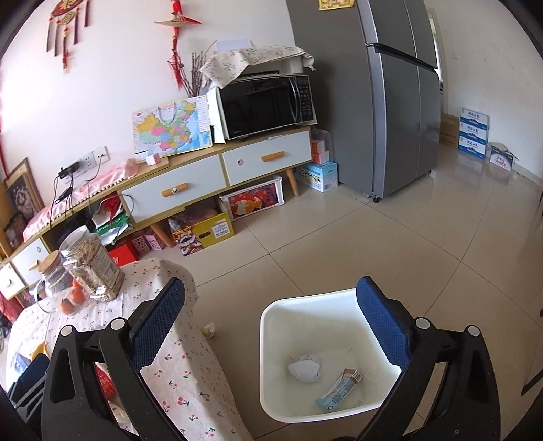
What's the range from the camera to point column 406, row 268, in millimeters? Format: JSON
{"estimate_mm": 655}
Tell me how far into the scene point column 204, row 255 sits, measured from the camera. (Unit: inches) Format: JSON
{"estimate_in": 35.5}
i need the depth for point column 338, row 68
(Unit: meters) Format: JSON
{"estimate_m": 0.828}
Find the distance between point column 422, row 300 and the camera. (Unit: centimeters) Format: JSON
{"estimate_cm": 52.6}
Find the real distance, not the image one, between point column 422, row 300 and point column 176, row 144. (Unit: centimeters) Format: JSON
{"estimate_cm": 121.6}
